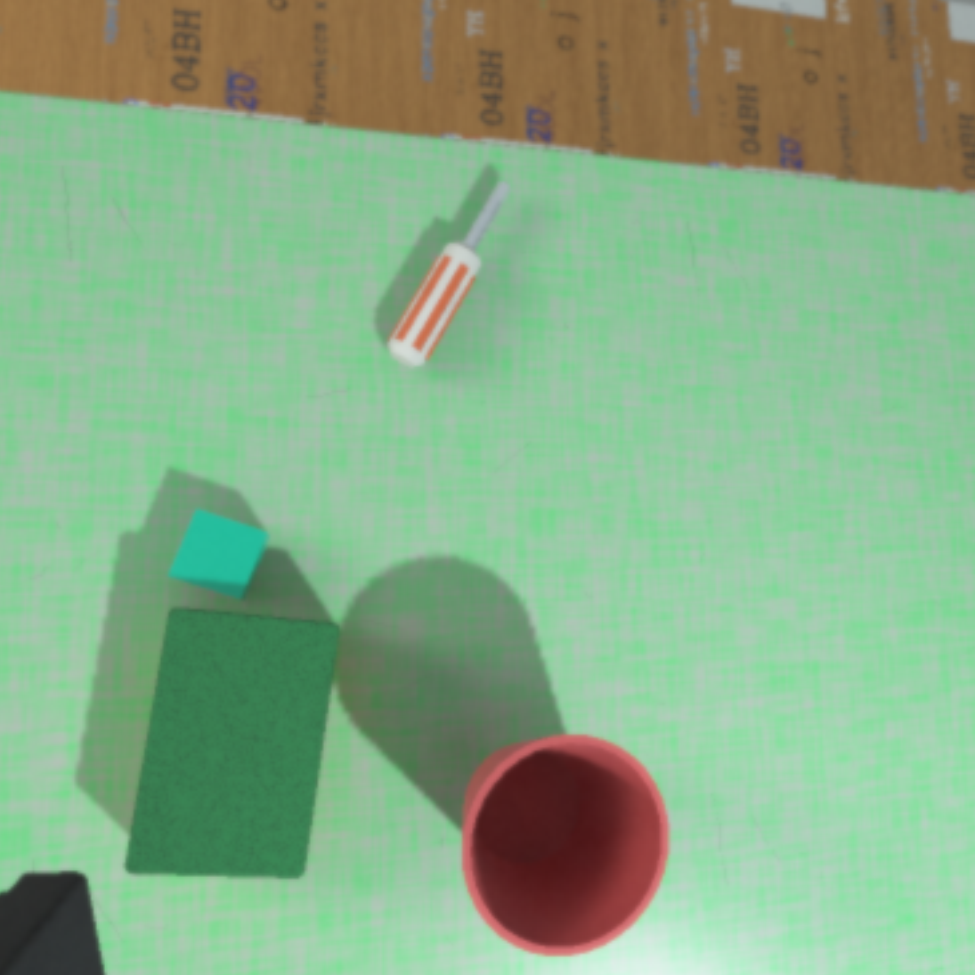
Question: Which is nearer to the fingers' tips: the sponge at (x=233, y=746) or the screwdriver? Tell me briefly.
Answer: That would be the sponge.

Question: Should the hand be moved left or right to match up with the cup? Tell me briefly.
Answer: My answer: left.

Question: Please check if the fingers are aligned to point (x=639, y=236) within 2 centimeters.
Answer: No.

